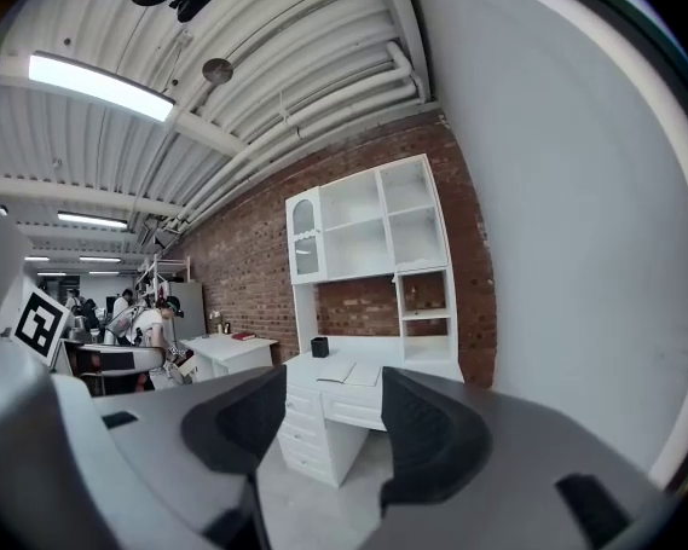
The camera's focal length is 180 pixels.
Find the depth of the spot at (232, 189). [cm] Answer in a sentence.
The spot at (232, 189) is at a depth of 194.3 centimetres.
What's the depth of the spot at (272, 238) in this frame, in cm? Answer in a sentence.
In this image, the depth of the spot at (272, 238) is roughly 182.5 centimetres.
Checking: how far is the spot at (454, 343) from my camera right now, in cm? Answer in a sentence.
From the lens, the spot at (454, 343) is about 85.3 centimetres away.
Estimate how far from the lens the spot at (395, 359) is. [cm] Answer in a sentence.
In this image, the depth of the spot at (395, 359) is roughly 101.2 centimetres.
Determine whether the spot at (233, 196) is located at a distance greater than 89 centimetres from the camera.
Yes
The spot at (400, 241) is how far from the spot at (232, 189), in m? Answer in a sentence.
The real-world distance between the spot at (232, 189) and the spot at (400, 241) is approximately 2.085 metres.
